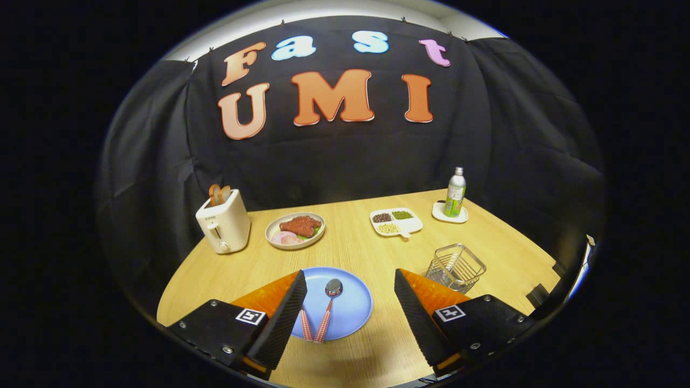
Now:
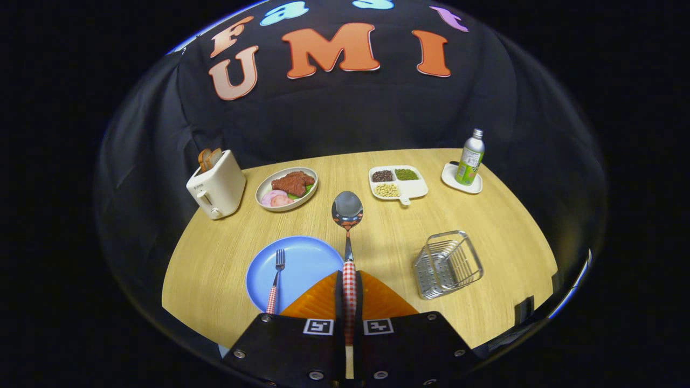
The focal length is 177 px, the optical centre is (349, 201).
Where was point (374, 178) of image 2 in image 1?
[375, 219]
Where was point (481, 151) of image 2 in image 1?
[463, 186]
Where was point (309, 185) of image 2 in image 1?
[317, 227]
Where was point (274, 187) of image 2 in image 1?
[282, 229]
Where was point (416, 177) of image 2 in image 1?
[411, 216]
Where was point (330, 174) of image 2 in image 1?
[334, 219]
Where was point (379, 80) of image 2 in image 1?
[373, 130]
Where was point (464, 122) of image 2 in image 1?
[446, 163]
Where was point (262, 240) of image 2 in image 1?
[276, 272]
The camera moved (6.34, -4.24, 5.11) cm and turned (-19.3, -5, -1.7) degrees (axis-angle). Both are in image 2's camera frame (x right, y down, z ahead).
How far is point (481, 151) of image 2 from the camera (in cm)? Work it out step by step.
Same point in image 1: (463, 186)
Lens distortion: too large to triangulate
Depth by eye ~ 34.2 cm
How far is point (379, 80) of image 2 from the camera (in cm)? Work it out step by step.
Same point in image 1: (373, 130)
Lens distortion: too large to triangulate
Depth by eye ~ 50.3 cm
